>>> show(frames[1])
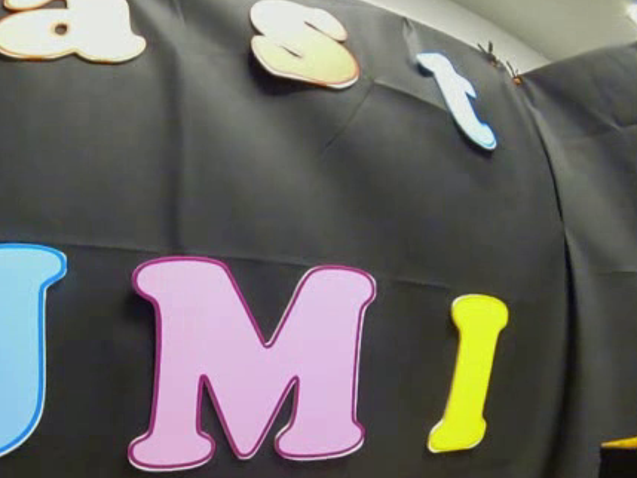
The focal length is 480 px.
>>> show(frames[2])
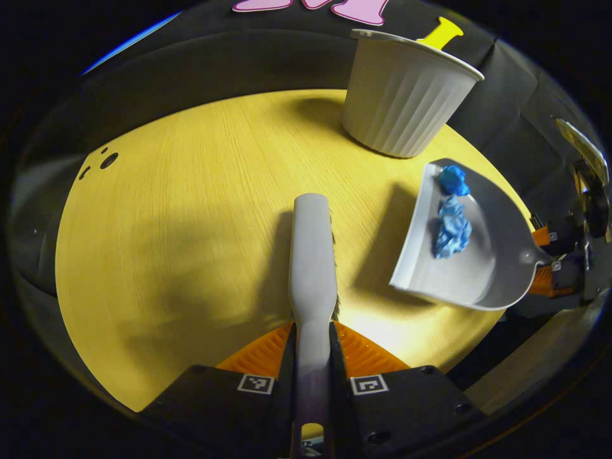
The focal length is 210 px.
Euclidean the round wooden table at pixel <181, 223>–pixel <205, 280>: 7.7 centimetres
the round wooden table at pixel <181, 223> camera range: 19.3 centimetres
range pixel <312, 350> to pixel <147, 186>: 27.9 centimetres
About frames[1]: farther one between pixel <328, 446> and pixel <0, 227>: pixel <328, 446>
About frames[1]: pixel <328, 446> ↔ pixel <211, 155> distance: 43.6 centimetres
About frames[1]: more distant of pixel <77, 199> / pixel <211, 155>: pixel <211, 155>
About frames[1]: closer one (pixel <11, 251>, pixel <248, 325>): pixel <11, 251>
